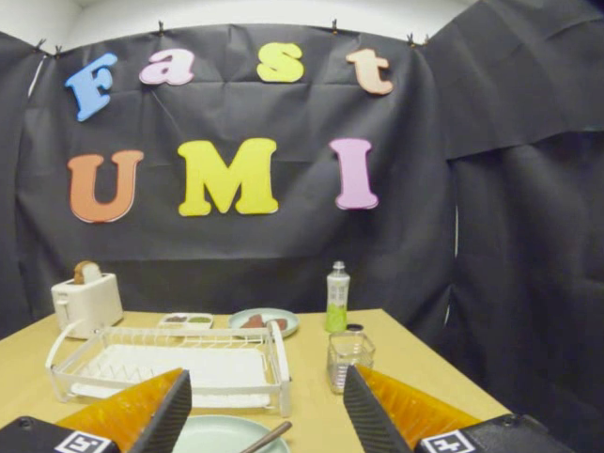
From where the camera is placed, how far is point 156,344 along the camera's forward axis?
0.594m

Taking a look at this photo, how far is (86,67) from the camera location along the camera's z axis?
0.862 metres

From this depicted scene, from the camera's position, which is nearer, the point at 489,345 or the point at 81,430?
the point at 81,430

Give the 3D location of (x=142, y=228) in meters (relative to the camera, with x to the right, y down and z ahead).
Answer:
(-0.548, -0.001, 0.944)

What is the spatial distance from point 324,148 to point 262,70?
1.459 ft

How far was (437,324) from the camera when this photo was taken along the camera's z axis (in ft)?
3.714

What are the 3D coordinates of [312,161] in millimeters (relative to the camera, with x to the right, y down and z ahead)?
(40, -271, 1075)

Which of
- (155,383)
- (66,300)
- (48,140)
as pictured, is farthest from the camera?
(48,140)

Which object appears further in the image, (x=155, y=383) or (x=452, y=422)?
(x=155, y=383)

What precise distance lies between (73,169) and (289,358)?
3.429ft

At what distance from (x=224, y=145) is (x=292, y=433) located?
98.5 cm

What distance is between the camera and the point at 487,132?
2.932 ft

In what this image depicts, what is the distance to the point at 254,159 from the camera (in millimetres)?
1034

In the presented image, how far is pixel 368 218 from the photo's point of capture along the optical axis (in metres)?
1.119

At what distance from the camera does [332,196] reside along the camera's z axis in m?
1.085

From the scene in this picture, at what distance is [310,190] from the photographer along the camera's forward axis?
107.1 cm

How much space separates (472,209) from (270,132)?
822 mm

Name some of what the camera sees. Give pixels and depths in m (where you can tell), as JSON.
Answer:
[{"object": "white toaster", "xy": [86, 301], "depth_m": 0.601}, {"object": "green bottle", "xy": [337, 298], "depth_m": 0.776}, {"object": "small dish", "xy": [186, 320], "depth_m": 0.807}, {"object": "clear basket", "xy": [350, 356]}, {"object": "white dish rack", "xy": [173, 364]}]
